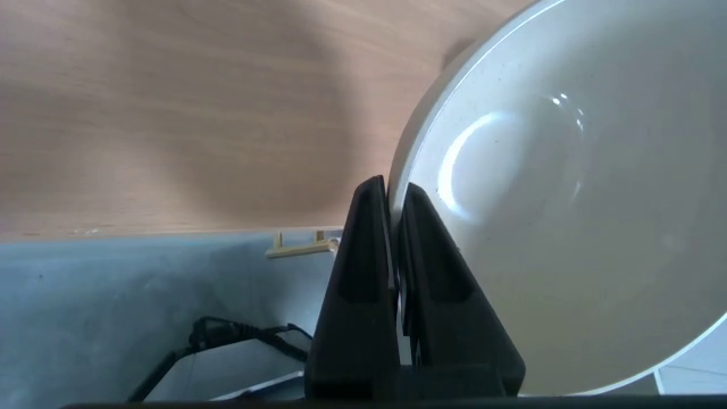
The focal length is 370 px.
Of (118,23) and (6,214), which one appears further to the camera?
(118,23)

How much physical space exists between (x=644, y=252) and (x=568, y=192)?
0.126 feet

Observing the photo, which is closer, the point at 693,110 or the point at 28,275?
the point at 693,110

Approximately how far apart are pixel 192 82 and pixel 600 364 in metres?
0.211

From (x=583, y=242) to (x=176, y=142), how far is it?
18.4 centimetres

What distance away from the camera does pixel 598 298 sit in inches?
6.04

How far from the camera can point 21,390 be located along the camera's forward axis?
0.674 metres

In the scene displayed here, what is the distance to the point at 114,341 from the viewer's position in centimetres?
76.1

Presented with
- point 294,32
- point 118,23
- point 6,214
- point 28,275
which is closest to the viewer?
point 6,214

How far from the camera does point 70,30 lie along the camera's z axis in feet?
0.483

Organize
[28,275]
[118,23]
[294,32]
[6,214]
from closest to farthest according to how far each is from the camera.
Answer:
[6,214] → [118,23] → [294,32] → [28,275]

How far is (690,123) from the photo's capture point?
137mm

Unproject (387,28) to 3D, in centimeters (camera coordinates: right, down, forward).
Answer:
(1.8, -12.9, 26.6)

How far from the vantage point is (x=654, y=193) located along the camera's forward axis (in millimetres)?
150

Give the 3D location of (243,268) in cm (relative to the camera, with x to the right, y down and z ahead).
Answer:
(-29.7, 15.2, 92.5)

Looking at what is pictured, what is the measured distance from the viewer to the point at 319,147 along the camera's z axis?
20.9 centimetres

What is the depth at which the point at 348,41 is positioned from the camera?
0.784ft

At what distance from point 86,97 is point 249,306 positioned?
853 millimetres

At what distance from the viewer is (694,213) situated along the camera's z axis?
14.4cm

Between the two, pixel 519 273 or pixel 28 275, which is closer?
pixel 519 273

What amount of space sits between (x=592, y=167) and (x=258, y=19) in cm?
18.3

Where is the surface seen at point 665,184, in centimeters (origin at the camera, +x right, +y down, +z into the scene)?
(12.2, -0.9, 14.8)

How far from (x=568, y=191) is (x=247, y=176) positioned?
0.147 meters
